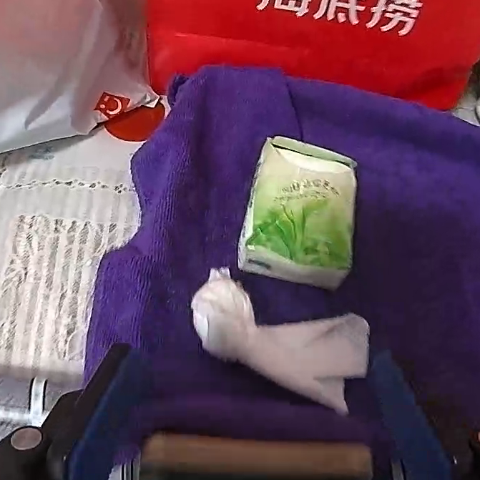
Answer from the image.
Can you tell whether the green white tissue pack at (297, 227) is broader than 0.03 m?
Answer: yes
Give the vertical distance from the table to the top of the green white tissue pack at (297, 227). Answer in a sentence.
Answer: Its top is 0.037 m up.
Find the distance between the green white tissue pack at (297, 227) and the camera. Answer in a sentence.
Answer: I'd say 0.216 m.
